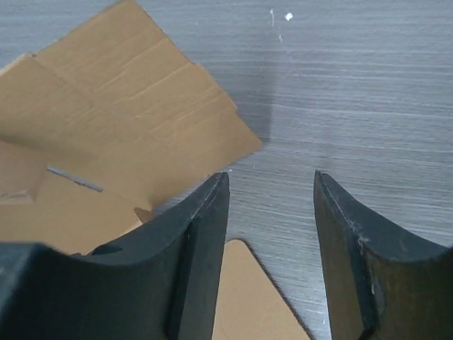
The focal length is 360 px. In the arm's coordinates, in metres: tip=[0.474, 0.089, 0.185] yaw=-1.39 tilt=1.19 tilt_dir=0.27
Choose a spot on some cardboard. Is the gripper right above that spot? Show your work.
Cardboard: pixel (124, 103)
Spot straight below the gripper: (315, 214)
Offset right in the image ~ -0.101 m
Offset up in the image ~ 0.058 m
Image right, in the arm's axes = (cos(yaw), sin(yaw)) = (cos(-1.39), sin(-1.39)) = (0.180, -0.984)
Image up, in the arm's axes = (-sin(yaw), cos(yaw)) = (0.984, 0.180)
Move = offset right * image right + offset up * image up = -0.101 * (0.180, -0.984) + 0.058 * (0.984, 0.180) = (0.039, 0.110) m
New position = tip + move = (0.474, 0.089) + (0.039, 0.110) = (0.513, 0.199) m
Length of the move = sqrt(0.039**2 + 0.110**2) = 0.117 m
Lined up (within 0.02 m)? 0.117 >= 0.02, so no
